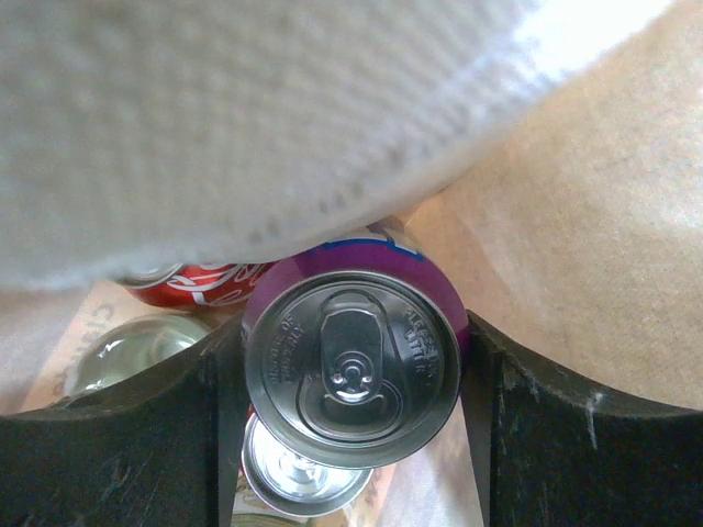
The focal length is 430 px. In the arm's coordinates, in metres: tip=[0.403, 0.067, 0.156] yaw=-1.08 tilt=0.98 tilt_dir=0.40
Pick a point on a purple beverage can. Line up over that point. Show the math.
Purple beverage can: pixel (352, 368)
Where the gripper would land: (355, 315)
Error right in the image ≈ -0.005 m
Error up in the image ≈ -0.012 m
Image right, in the arm's axes = (cos(yaw), sin(yaw)) = (cos(-1.08), sin(-1.08)) = (0.471, -0.882)
Image up, in the arm's axes = (-sin(yaw), cos(yaw)) = (0.882, 0.471)
Move = error right · image right + error up · image up = -0.005 · (0.471, -0.882) + (-0.012) · (0.882, 0.471) = (-0.013, -0.001) m
Target = tip + move = (0.403, 0.067) + (-0.013, -0.001) = (0.390, 0.066) m
Distance to move = √((-0.013)² + (-0.001)²) = 0.013 m
Lined up before the move (within 0.02 m)? 0.013 < 0.02, so yes
